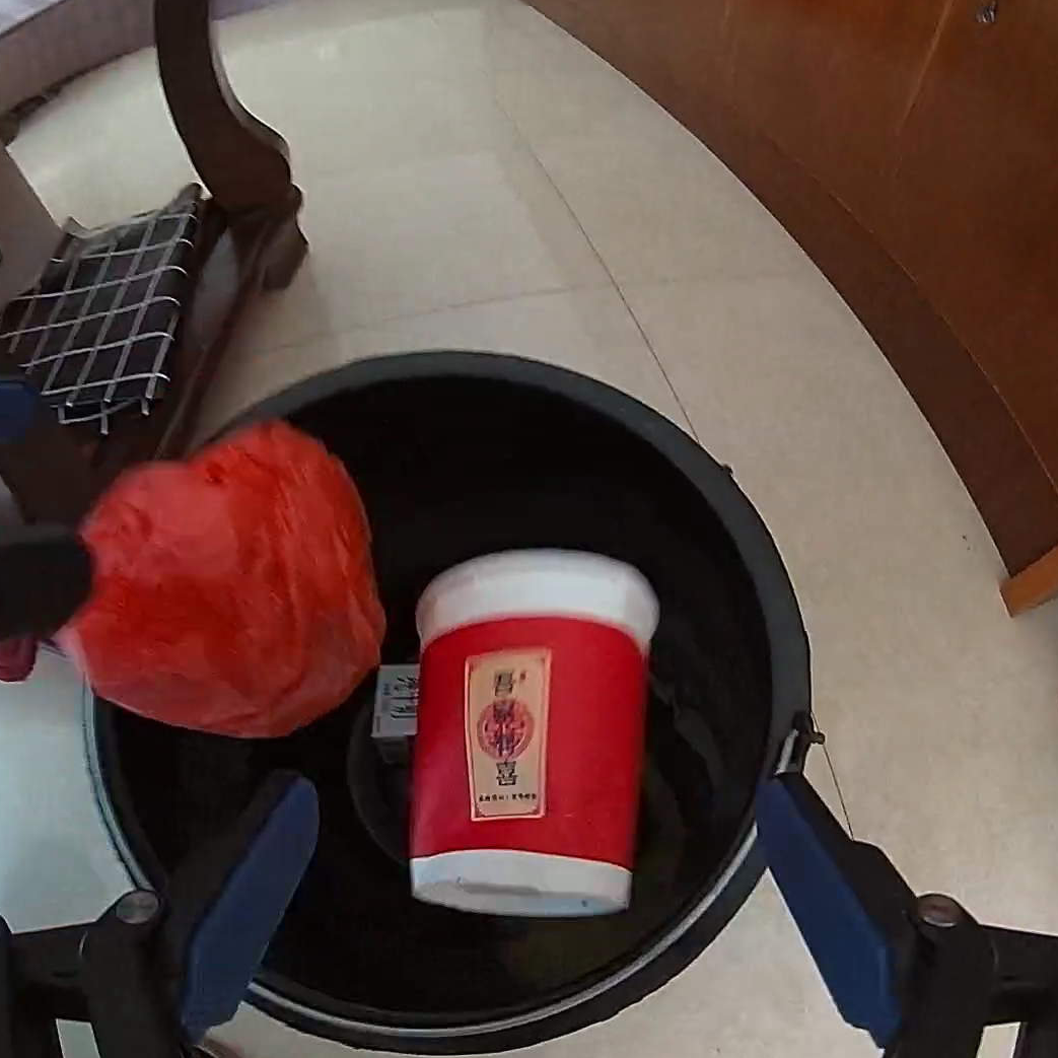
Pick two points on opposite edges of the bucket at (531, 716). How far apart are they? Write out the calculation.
Actual size ≈ 5.8 cm
Edges: (416, 729), (645, 736)
Size in the image = √((645 − 416)² + (736 − 729)²) = 229 px
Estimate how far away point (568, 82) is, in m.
0.84
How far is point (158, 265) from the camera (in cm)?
43.8
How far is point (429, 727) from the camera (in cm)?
15.6
